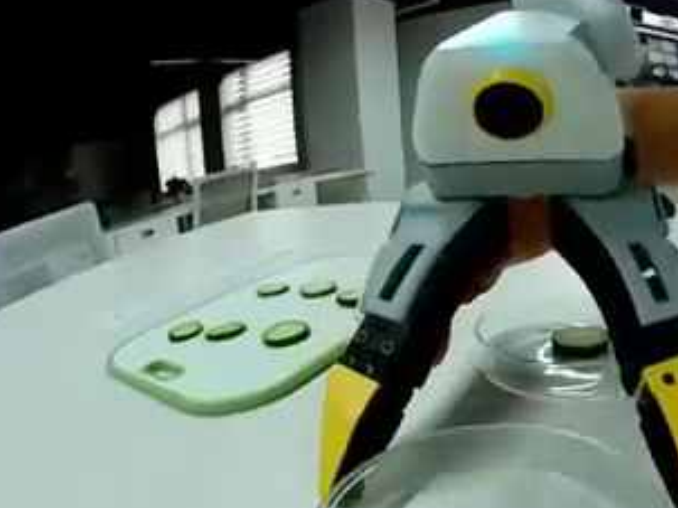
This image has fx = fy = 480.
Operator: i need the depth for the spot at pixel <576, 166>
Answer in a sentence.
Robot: It's roughly 15.1 cm from the lens.
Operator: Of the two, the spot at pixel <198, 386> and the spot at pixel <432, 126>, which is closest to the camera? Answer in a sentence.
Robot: The spot at pixel <432, 126> is nearer the lens.
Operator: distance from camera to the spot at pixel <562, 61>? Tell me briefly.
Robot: Somewhere near 13.2 cm.
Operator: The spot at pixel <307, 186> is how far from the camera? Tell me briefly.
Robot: Depth: 340.5 cm.
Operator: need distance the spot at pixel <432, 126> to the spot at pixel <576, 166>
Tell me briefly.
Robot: 5.3 cm
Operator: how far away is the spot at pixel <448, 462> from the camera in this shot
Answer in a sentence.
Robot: Its depth is about 15.7 cm.
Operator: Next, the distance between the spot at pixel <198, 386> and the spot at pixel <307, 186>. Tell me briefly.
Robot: Just about 320.0 cm.
